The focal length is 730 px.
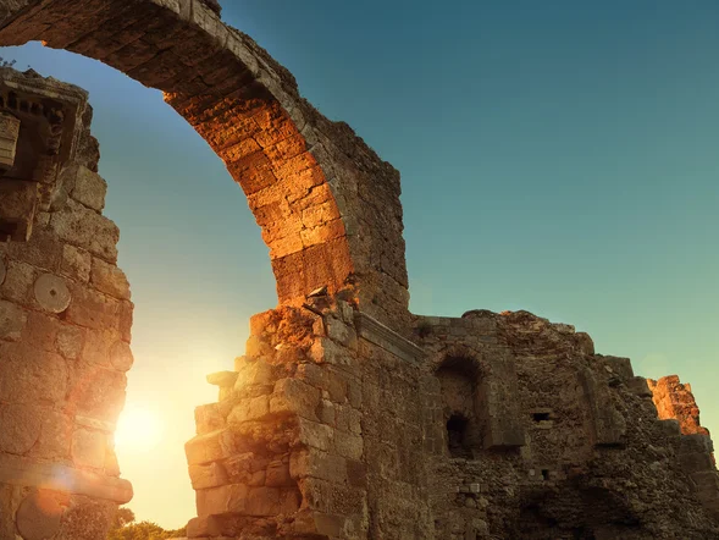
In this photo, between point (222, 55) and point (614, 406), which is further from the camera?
point (614, 406)

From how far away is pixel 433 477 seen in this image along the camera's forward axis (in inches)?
323

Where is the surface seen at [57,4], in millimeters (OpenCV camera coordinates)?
(-2277, -2005, 5510)

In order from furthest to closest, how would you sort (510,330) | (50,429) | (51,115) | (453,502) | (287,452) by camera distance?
1. (510,330)
2. (453,502)
3. (287,452)
4. (50,429)
5. (51,115)

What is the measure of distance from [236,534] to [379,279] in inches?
118

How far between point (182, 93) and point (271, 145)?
40.4 inches

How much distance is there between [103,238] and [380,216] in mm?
4348

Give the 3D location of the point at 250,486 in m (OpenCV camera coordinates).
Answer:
(-0.89, 1.77, 5.97)

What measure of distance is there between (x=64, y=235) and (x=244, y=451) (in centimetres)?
275

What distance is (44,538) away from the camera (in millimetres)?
3497

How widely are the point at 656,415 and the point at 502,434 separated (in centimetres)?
270

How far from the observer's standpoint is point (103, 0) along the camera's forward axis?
229 inches

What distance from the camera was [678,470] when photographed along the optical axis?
9996mm

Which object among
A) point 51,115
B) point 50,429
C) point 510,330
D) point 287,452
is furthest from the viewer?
point 510,330

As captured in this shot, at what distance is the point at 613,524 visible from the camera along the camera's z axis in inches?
360

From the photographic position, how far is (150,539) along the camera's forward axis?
11.9 metres

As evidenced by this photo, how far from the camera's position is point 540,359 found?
992cm

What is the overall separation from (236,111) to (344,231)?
1.64 m

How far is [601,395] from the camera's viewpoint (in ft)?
31.5

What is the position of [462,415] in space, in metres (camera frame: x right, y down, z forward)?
(1.32, 1.88, 9.42)

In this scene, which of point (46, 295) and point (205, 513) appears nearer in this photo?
point (46, 295)

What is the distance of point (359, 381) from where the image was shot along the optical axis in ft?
22.4

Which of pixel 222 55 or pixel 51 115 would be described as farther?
pixel 222 55
